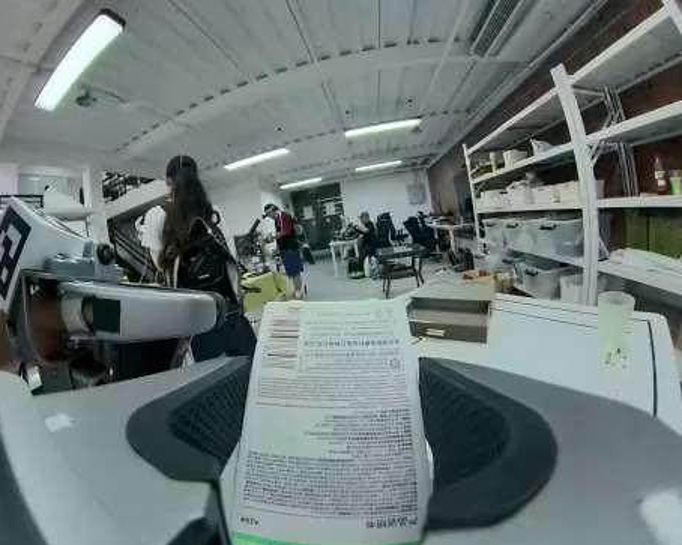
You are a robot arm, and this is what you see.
1. Determine whether the low box @ (451,313) is positioned farther from the camera than the point at (388,186).
No.
2. Does the point at (229,84) or the point at (289,95) sit farther from the camera?
point at (289,95)
3. Report the depth value at the point at (128,261). [meters] Number only.
4.91
4. Can you measure the point at (128,261) to the low box @ (451,313)? [meters] Number only.
7.56
5. Tell me how far into the scene the point at (500,144) sits, measured from the camera. [meters] Number only.
2.31
